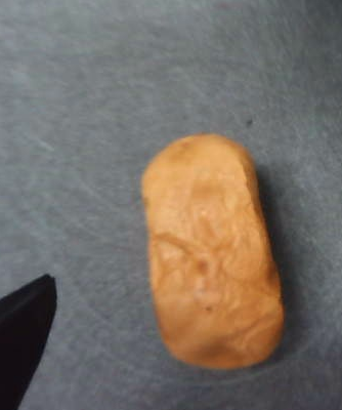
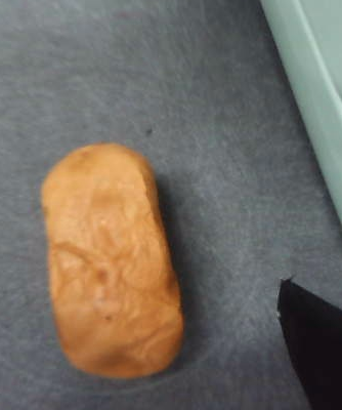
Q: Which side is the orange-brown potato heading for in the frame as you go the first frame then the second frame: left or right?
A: left
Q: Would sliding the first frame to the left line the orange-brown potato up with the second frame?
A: yes
